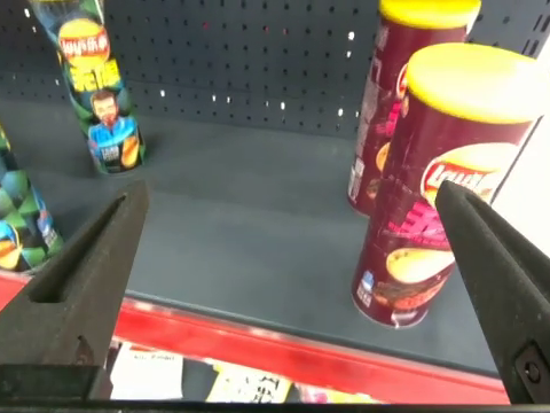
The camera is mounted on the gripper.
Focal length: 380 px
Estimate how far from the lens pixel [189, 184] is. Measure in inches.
17.4
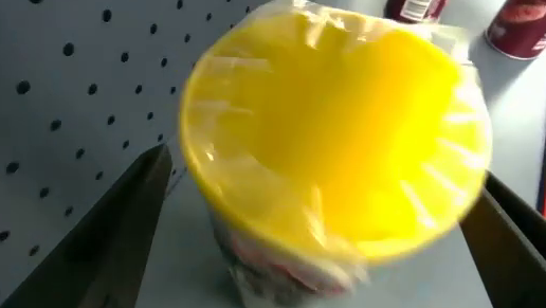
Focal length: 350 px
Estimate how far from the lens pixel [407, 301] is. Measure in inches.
9.8
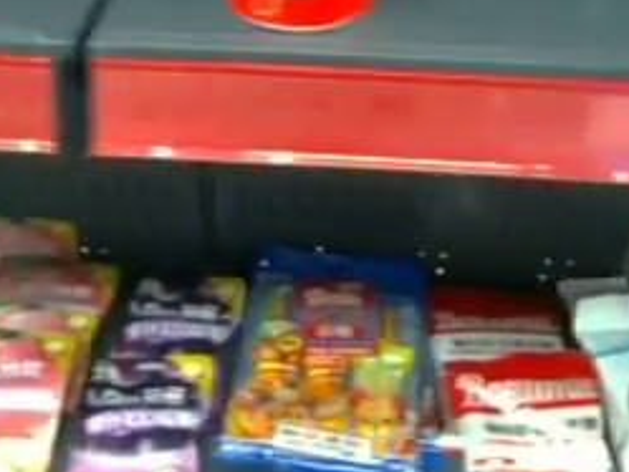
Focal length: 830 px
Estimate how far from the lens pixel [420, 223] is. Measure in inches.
30.5
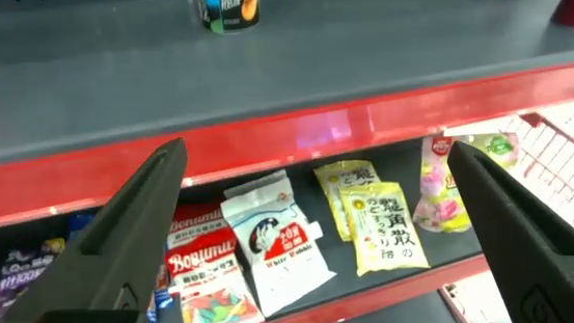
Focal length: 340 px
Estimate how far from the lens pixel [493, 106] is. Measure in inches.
12.0
